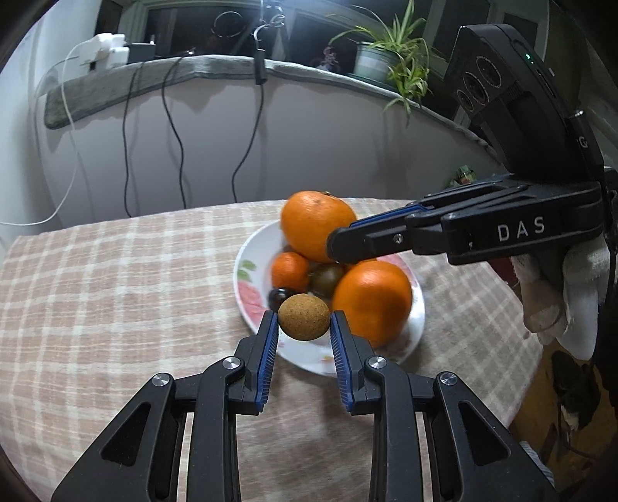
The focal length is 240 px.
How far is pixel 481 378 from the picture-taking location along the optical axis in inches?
7.32

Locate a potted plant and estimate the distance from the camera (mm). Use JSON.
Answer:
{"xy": [381, 58], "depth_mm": 395}

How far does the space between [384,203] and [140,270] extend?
0.39 m

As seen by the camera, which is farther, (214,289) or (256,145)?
(256,145)

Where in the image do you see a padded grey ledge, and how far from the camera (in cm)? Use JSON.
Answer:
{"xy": [155, 77], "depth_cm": 24.2}

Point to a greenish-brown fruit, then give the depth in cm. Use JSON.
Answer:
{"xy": [327, 278], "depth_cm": 20.9}

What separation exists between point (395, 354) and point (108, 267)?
285 millimetres

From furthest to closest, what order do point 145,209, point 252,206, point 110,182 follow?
point 145,209 → point 110,182 → point 252,206

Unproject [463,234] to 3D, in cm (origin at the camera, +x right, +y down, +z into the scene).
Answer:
(5.6, -0.8, 7.0)

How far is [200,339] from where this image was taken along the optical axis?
171mm

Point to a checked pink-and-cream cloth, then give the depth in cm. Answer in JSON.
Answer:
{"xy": [116, 278], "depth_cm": 18.1}

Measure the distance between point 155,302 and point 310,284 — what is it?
0.14 metres

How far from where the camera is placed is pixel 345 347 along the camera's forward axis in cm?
8.9

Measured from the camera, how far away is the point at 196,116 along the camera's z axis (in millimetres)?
334

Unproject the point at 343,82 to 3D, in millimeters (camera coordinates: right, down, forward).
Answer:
(77, -347, 376)

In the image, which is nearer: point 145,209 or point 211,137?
point 211,137

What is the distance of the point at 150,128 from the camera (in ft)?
1.01

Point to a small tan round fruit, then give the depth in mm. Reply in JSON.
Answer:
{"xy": [304, 317], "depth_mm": 113}

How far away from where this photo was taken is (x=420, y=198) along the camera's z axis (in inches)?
29.61

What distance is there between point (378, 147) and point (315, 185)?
19.3cm

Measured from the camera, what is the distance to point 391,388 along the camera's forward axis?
0.06m

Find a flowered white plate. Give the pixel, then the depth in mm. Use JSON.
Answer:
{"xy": [247, 270], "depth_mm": 197}

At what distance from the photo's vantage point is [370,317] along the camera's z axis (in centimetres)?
15.8
